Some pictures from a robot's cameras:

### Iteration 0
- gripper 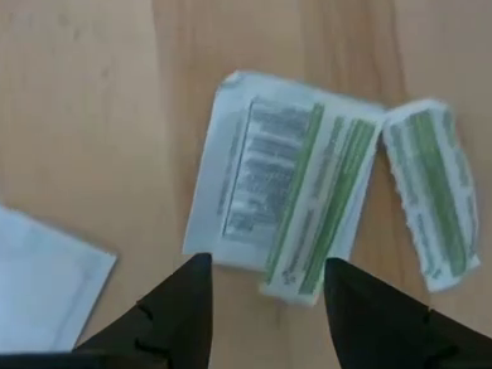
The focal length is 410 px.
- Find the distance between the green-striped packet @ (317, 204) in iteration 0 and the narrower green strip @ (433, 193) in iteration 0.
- ~39 mm

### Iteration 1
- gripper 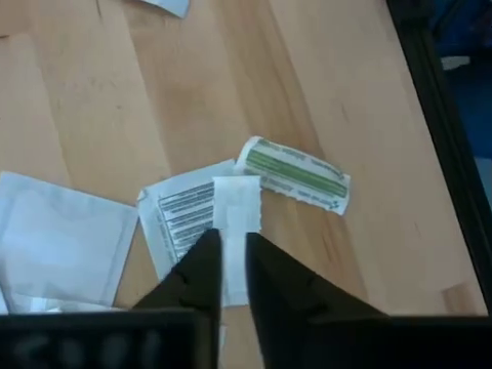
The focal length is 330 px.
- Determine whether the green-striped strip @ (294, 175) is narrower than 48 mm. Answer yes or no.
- yes
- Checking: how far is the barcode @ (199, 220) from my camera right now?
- ~159 mm
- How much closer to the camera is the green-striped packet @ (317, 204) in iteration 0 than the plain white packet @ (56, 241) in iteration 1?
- 27 mm
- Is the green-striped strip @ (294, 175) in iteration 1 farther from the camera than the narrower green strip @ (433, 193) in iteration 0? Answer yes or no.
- yes
